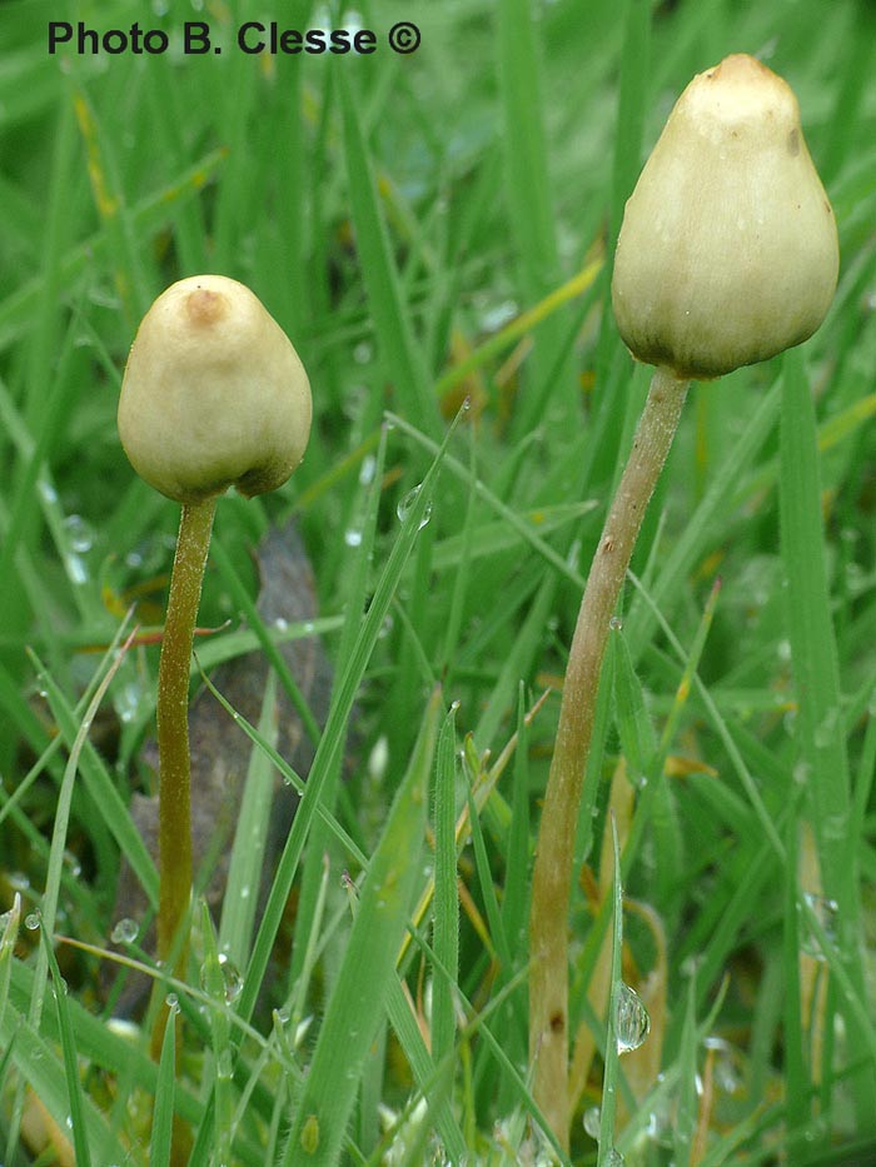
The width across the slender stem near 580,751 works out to 0.2 cm.
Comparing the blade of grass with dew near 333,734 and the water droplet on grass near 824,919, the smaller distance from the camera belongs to the blade of grass with dew.
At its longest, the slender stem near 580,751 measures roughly 4.5 cm.
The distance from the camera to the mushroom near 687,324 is 11.0 cm.
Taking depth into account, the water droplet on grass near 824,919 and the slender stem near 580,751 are 2.9 cm apart.
